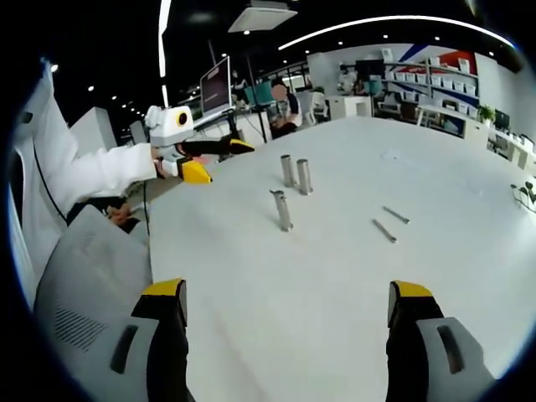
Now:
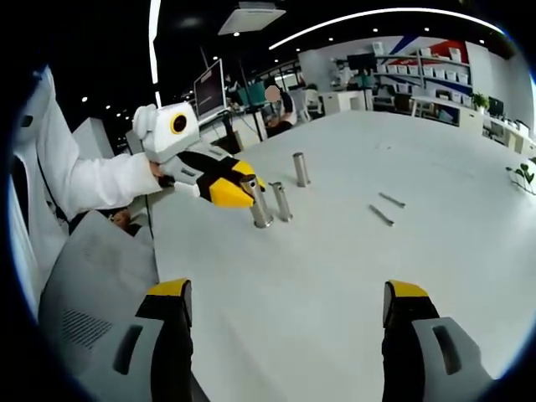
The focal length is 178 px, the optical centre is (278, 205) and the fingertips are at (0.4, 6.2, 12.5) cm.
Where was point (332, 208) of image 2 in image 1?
[334, 219]
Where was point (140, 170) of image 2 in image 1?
[142, 158]
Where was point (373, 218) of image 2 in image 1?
[376, 232]
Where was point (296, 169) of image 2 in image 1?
[300, 176]
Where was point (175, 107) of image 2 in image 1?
[179, 107]
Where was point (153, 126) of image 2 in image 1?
[162, 119]
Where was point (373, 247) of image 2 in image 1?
[374, 263]
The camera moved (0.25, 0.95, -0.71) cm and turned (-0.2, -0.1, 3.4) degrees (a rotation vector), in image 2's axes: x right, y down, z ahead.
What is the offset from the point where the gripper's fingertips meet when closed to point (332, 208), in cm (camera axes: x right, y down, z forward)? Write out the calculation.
In image 1: (334, 219)
Lens distortion: small
Corrected for the turn = (334, 219) rotated by (0.2, 0.1, -3.4) degrees = (335, 215)
Shift in y = 215 - 208 = 7 px, too small to triangulate
Depth ≈ 27.0 cm
Right of the camera ≈ 8.3 cm
Down from the camera ≈ 0.6 cm
From the fingertips = (right, down, depth) - fingertips = (8.3, 0.6, 27.0) - (0.4, 6.2, 12.5) = (7.9, -5.6, 14.5) cm
If I closed now, would that point be between the fingertips? no
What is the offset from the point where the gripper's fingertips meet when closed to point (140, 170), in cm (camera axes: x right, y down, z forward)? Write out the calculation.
In image 1: (142, 158)
Lens distortion: too large to triangulate
Depth ≈ 21.3 cm
Right of the camera ≈ -21.8 cm
Down from the camera ≈ -5.5 cm
From the fingertips = (right, down, depth) - fingertips = (-21.8, -5.5, 21.3) - (0.4, 6.2, 12.5) = (-22.2, -11.7, 8.8) cm
If I closed now, would that point be between the fingertips? no
